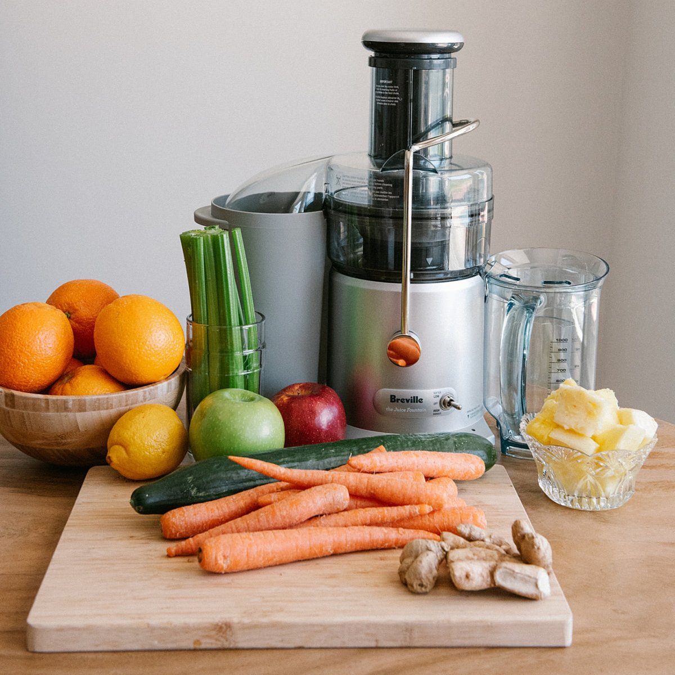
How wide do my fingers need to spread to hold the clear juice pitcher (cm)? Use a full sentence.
To grasp the clear juice pitcher, the gripper must open about 11.1 centimetres.

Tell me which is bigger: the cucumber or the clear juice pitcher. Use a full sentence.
Of the two objects, the cucumber and the clear juice pitcher, the larger is the cucumber.

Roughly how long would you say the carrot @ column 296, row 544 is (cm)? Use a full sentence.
Judging from the image, the carrot @ column 296, row 544 is about 18.8 centimetres long.

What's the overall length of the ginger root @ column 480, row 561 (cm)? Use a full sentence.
At full length, the ginger root @ column 480, row 561 measures close to 11.5 centimetres.

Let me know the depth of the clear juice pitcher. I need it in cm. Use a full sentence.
From the viewpoint of this photo, the clear juice pitcher is 128.3 centimetres away.

